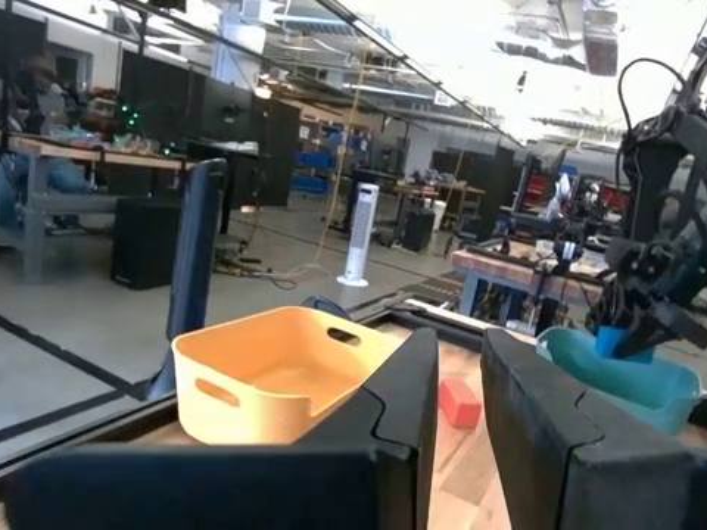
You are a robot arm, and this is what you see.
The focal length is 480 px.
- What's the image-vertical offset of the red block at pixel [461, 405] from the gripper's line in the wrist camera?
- 26.7 centimeters down.
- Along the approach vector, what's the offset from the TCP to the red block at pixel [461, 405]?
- 34.9 centimeters.
